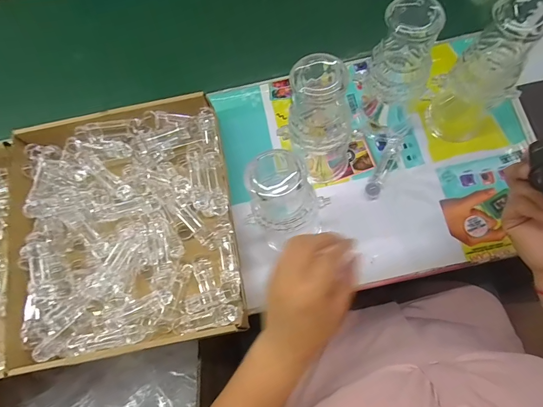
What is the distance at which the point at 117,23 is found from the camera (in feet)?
2.10

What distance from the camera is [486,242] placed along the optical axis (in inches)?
16.04

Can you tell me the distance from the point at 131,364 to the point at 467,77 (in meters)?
0.73

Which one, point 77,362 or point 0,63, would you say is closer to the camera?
point 77,362

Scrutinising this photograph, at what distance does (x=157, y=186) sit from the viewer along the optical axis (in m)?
0.48

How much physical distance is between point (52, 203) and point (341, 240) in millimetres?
385

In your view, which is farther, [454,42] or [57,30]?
[57,30]

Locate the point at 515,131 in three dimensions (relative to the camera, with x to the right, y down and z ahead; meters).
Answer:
(0.344, -0.100, 0.452)

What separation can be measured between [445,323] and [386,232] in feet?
0.60

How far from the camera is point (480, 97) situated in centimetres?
37.8

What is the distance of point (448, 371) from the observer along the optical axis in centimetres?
27.1

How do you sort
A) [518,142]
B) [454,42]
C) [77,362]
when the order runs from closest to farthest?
[77,362] → [518,142] → [454,42]

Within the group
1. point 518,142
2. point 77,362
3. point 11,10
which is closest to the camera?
point 77,362

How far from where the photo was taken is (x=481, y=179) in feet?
1.43

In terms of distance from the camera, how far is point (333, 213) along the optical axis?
1.461ft

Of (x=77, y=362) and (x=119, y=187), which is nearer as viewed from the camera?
(x=77, y=362)

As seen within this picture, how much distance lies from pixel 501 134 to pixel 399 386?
0.38 m

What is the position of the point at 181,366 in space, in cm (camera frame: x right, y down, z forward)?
(-15.9, 29.4, 58.7)

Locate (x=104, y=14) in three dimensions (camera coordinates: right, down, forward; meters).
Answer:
(-0.279, -0.316, 0.633)

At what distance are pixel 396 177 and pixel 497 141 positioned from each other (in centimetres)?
15.6

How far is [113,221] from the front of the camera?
464 millimetres

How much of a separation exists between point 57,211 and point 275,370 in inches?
13.62

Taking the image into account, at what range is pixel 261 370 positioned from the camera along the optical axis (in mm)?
310
